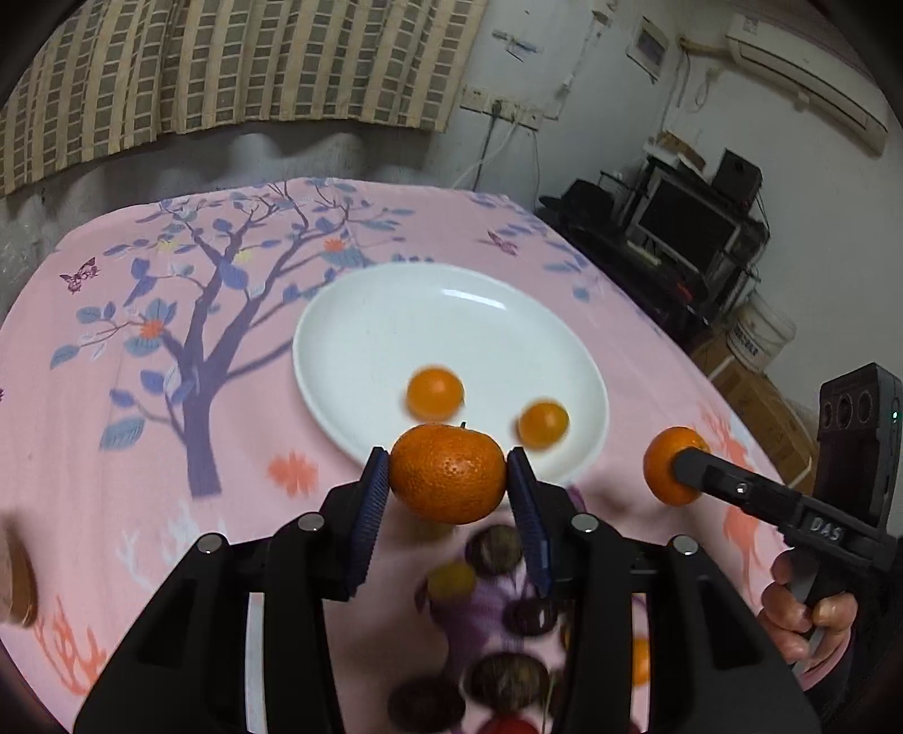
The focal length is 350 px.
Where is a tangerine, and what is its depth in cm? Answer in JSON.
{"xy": [446, 472], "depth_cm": 10.8}
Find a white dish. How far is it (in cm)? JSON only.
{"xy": [384, 322], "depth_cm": 30.4}
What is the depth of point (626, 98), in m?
0.98
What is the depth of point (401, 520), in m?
0.19
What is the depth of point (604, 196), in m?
1.05
